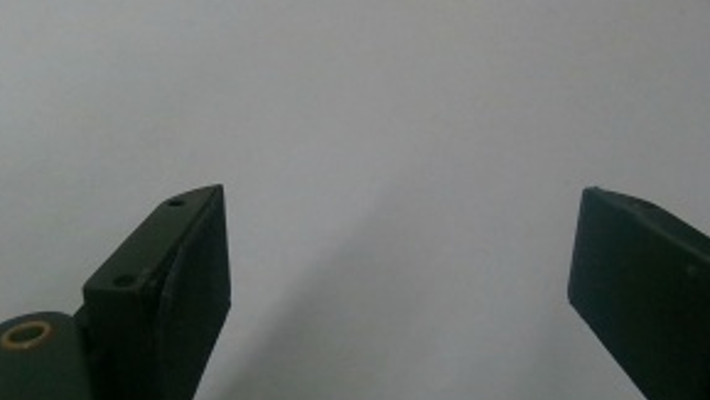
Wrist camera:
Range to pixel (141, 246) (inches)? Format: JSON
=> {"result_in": 3.0}
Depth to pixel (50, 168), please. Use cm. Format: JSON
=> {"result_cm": 14.7}
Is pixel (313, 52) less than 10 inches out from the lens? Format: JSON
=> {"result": true}
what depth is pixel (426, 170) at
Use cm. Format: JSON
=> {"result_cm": 16.7}
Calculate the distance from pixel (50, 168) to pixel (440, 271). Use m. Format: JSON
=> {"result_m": 0.113}
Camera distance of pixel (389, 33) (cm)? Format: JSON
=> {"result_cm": 19.3}
